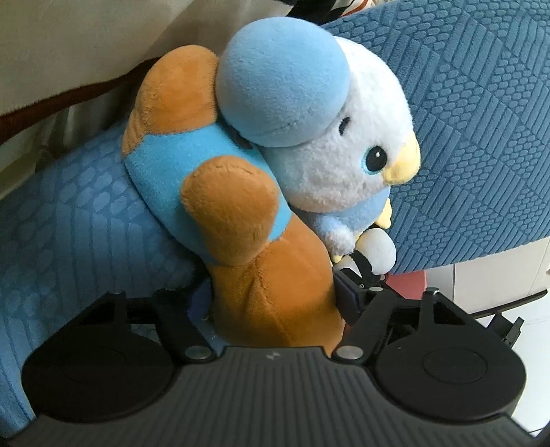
distance from point (295,184) to the brown bear plush at pixel (268,275) is roughly 5 cm
As the crow flies, point (370,350) to point (286,400) is 3 cm.
Point (286,400) and point (188,95) differ in depth, and the closer of them is point (286,400).
The brown bear plush at pixel (268,275) is at a depth of 12 cm.
Looking through the camera, point (292,130) is about 11 cm away.
distance from point (417,118) to point (470,208) is roughly 13 cm
The distance between the lens and point (295,184) is 13 cm.
